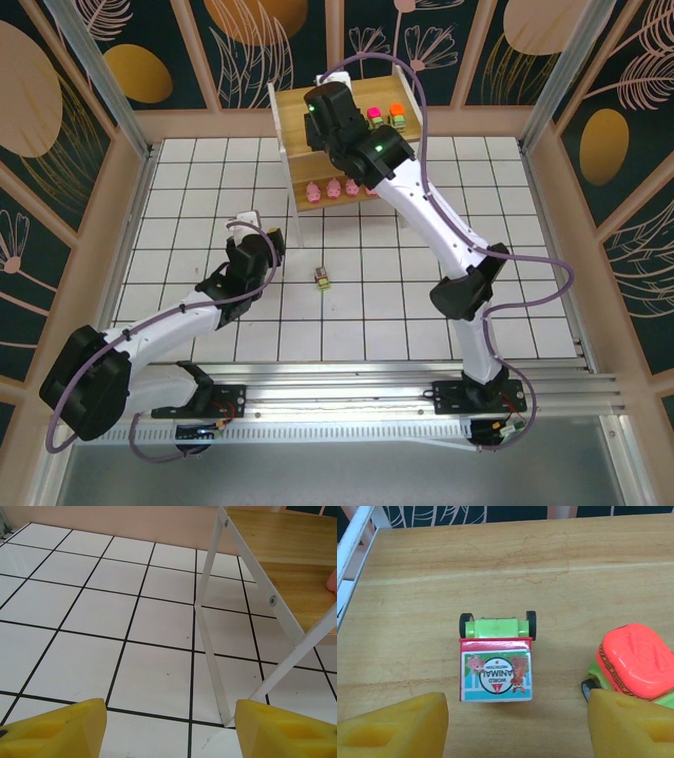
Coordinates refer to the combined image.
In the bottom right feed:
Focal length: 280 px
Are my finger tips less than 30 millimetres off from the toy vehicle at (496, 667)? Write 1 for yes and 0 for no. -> 1
